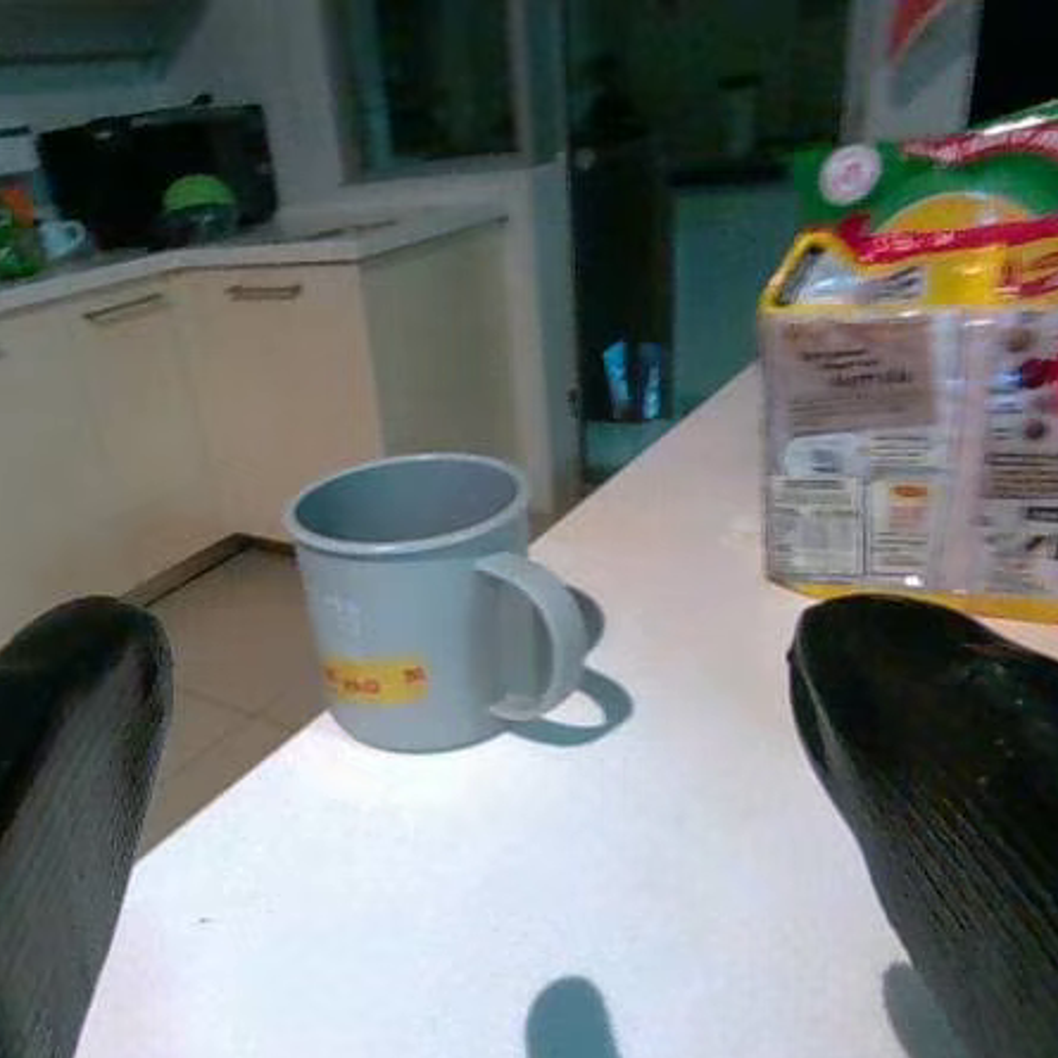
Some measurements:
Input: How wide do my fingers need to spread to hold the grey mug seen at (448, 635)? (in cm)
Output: 7.8cm
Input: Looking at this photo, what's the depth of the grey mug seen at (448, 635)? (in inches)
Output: 11.6in
